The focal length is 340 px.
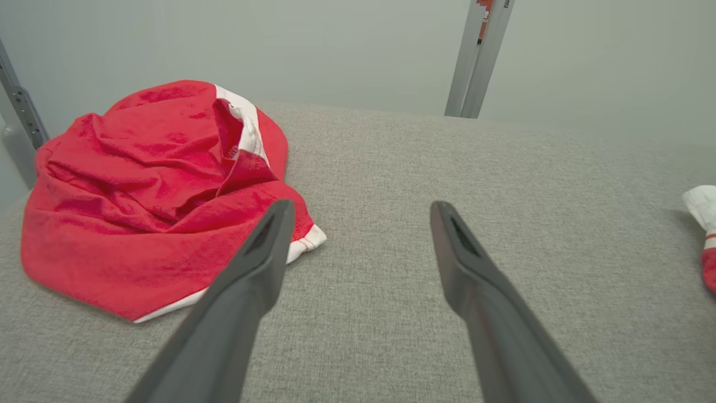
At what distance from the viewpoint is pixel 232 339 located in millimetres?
68

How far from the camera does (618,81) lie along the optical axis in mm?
684

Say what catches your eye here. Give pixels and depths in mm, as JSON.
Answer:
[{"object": "upright metal post", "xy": [489, 40], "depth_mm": 650}]

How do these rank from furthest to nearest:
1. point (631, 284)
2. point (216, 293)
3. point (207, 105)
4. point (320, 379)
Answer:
point (207, 105), point (631, 284), point (320, 379), point (216, 293)

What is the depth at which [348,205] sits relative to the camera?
0.263m

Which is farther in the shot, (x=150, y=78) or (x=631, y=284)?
(x=150, y=78)

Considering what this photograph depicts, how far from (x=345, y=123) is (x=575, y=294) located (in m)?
0.271

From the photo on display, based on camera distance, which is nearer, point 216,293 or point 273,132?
point 216,293

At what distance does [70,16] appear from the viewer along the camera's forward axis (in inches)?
24.91

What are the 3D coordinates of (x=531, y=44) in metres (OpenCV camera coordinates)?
(0.334, -0.303, 0.649)

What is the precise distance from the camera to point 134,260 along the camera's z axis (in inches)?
7.44

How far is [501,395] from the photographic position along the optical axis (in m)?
0.060

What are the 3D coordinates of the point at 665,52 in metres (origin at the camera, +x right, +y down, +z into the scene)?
(0.602, -0.291, 0.646)

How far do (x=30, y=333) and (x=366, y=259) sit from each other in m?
0.192

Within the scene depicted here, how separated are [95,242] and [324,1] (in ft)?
1.908

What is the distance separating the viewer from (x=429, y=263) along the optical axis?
225 mm

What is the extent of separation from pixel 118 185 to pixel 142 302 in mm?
97

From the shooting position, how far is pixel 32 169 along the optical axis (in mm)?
609
